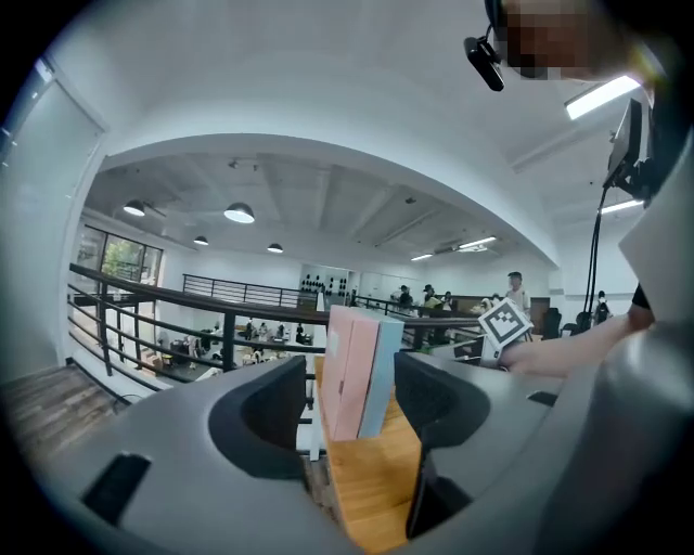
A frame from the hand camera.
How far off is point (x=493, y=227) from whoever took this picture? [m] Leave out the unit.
1.632
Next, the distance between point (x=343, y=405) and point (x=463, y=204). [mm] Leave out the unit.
1889
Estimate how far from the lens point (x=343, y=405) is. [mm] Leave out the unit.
309
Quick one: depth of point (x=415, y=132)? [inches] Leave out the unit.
46.8
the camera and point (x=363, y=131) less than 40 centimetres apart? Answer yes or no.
no
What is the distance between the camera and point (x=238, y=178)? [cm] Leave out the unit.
311.2
